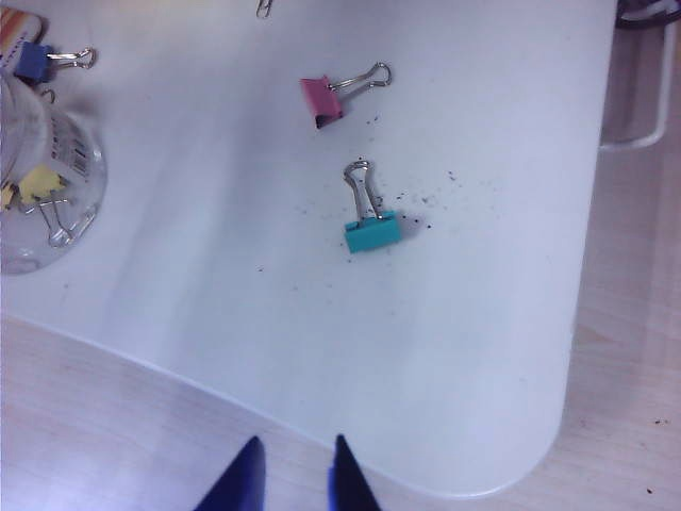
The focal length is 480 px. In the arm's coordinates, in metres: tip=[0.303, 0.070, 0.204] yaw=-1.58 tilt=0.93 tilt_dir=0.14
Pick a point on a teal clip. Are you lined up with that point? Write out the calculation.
Teal clip: pixel (371, 230)
Going straight down, the gripper lands at: (384, 442)
Offset right in the image ≈ -0.003 m
Offset up in the image ≈ 0.092 m
Image right, in the arm's axes = (cos(yaw), sin(yaw)) = (cos(-1.58), sin(-1.58)) = (-0.009, -1.000)
Image up, in the arm's axes = (-sin(yaw), cos(yaw)) = (1.000, -0.009)
Move = offset right * image right + offset up * image up = -0.003 * (-0.009, -1.000) + 0.092 * (1.000, -0.009) = (0.092, 0.002) m
New position = tip + move = (0.303, 0.070) + (0.092, 0.002) = (0.395, 0.072) m
Distance to move = sqrt(0.092^2 + 0.002^2) = 0.092 m
Lined up (within 0.02 m)? 0.092 >= 0.02, so no
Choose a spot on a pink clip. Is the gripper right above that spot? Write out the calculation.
Pink clip: pixel (320, 98)
Going straight down, the gripper lands at: (384, 442)
Offset right in the image ≈ -0.031 m
Offset up in the image ≈ 0.170 m
Image right, in the arm's axes = (cos(yaw), sin(yaw)) = (cos(-1.58), sin(-1.58)) = (-0.009, -1.000)
Image up, in the arm's axes = (-sin(yaw), cos(yaw)) = (1.000, -0.009)
Move = offset right * image right + offset up * image up = -0.031 * (-0.009, -1.000) + 0.170 * (1.000, -0.009) = (0.170, 0.029) m
New position = tip + move = (0.303, 0.070) + (0.170, 0.029) = (0.473, 0.099) m
Distance to move = sqrt(0.170^2 + 0.029^2) = 0.172 m
Lined up (within 0.02 m)? 0.172 >= 0.02, so no
